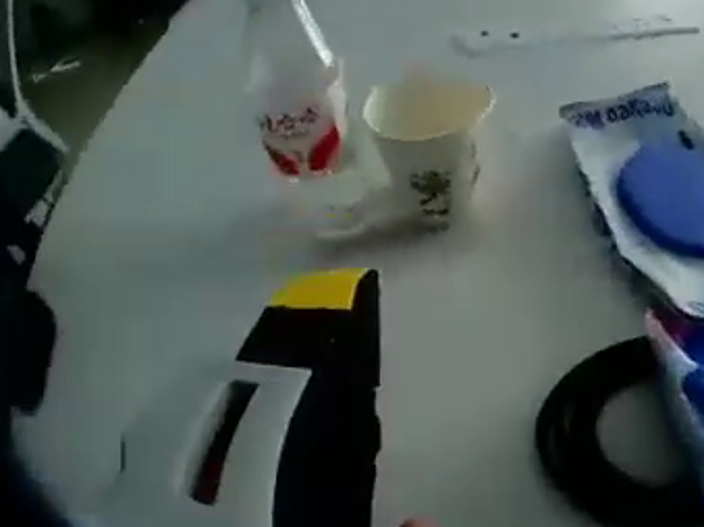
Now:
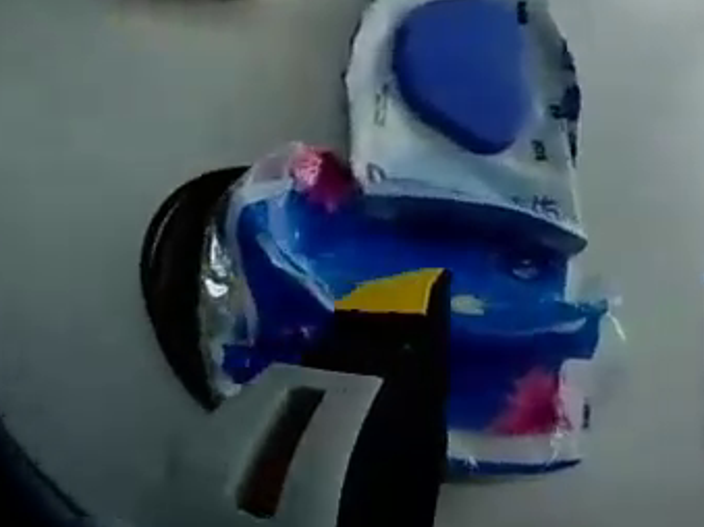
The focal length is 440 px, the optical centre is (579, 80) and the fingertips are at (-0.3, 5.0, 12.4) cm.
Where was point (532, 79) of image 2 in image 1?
out of view
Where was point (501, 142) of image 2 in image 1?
out of view
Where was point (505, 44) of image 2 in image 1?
[692, 171]
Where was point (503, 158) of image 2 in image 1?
out of view
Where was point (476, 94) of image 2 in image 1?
out of view
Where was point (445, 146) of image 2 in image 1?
out of view
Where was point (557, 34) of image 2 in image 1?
out of view
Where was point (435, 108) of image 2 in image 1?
[689, 243]
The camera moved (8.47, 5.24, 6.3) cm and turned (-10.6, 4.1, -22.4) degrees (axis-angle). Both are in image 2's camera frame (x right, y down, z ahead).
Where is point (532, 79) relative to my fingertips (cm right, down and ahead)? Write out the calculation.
Match in image 1: out of view, so can't triangulate
Depth ≈ 24.9 cm
Right of the camera = (x - centre x) * depth / focal length = (532 - 579) * 24.9 / 440 = -2.7 cm
Down from the camera = (y - centre y) * depth / focal length = (79 - 80) * 24.9 / 440 = -0.1 cm
From the fingertips = (right, down, depth) - fingertips = (-2.7, -0.1, 24.9) - (-0.3, 5.0, 12.4) = (-2.4, -5.1, 12.5) cm
Is that point where the fingertips would close? no
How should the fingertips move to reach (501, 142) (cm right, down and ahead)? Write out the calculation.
Match in image 1: out of view, so can't triangulate
Depth ≈ 21.0 cm
Right of the camera = (x - centre x) * depth / focal length = (501 - 579) * 21.0 / 440 = -3.7 cm
Down from the camera = (y - centre y) * depth / focal length = (142 - 80) * 21.0 / 440 = 3.0 cm
From the fingertips = (right, down, depth) - fingertips = (-3.7, 3.0, 21.0) - (-0.3, 5.0, 12.4) = (-3.4, -2.0, 8.6) cm
Is that point where the fingertips would close? no
